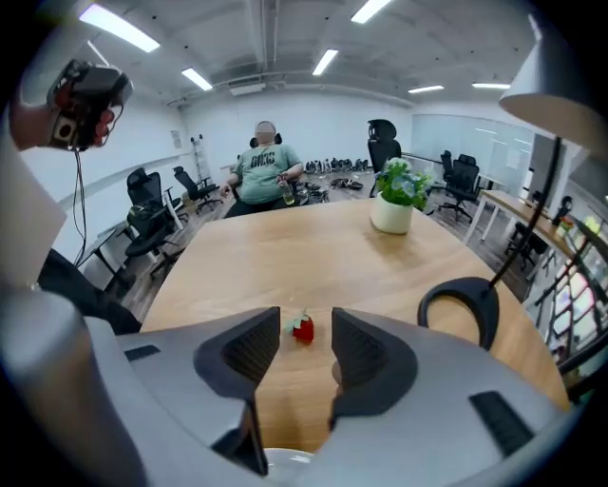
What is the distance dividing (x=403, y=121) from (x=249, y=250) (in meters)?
6.807

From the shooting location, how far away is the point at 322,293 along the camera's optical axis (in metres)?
0.234

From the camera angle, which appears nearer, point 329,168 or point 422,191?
point 422,191

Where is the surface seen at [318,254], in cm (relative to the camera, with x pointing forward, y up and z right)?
(31.3, -3.0, 3.1)

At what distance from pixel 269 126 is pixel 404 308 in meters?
1.526

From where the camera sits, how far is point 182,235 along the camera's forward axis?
2039 millimetres

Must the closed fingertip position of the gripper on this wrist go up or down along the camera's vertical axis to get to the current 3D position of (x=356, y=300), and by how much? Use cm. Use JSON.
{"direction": "down", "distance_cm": 4.4}

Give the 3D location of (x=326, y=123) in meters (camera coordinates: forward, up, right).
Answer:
(3.911, 3.861, 0.715)

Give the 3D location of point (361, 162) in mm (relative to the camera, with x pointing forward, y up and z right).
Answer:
(4685, 2887, 2091)

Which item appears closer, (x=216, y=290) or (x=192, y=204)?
(x=216, y=290)

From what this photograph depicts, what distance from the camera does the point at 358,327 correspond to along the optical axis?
76 mm

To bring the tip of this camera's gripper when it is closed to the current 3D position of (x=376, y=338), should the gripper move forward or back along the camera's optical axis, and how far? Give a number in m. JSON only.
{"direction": "back", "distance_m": 0.044}

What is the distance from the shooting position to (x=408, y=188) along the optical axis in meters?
0.262

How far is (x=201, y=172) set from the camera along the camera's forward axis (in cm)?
402.5

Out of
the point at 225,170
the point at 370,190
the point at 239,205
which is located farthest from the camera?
the point at 225,170

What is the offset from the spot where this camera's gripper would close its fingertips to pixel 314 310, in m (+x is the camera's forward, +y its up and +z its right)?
(0.104, -0.056, 0.023)

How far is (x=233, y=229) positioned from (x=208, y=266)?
0.163 metres

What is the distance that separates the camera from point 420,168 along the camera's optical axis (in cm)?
342.6

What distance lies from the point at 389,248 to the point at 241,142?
207.05 inches

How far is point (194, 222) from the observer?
240.2 cm

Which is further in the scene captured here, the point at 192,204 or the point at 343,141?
the point at 343,141

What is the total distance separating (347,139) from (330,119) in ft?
2.918

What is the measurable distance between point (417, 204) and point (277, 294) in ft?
1.169

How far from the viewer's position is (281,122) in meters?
3.750

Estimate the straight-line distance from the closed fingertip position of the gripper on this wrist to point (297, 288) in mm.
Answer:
142

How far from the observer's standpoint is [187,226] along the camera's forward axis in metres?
2.287

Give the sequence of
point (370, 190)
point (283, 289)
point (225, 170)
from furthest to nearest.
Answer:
point (225, 170) > point (370, 190) > point (283, 289)
